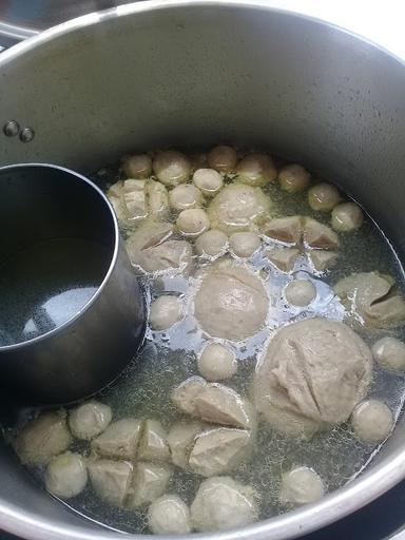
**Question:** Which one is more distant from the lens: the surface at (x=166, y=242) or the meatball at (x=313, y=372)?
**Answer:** the surface at (x=166, y=242)

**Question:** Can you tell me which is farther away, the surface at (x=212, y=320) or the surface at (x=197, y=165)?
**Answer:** the surface at (x=197, y=165)

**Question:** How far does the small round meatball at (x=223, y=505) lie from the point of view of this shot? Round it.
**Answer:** around 0.69 m

